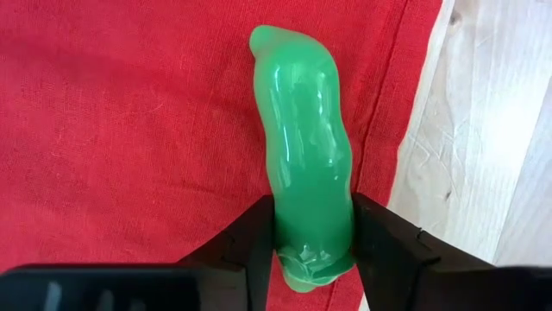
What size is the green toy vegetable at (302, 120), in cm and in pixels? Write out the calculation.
Actual size ≈ 8.0 cm
Endpoints: (290, 30), (325, 284)
Size in pixels = sqrt((325 - 290)^2 + (284 - 30)^2) = 256 px
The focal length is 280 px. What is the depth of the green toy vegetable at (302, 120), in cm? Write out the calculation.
Distance from the camera = focal length * actual size / size in pixels = 280 * 8.0 / 256 = 8.8 cm
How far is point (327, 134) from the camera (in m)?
0.08
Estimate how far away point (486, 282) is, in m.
0.04
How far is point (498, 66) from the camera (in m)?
0.10
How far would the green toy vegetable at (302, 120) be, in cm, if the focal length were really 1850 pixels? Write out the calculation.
Distance from the camera = focal length * actual size / size in pixels = 1850 * 8.0 / 256 = 57.8 cm
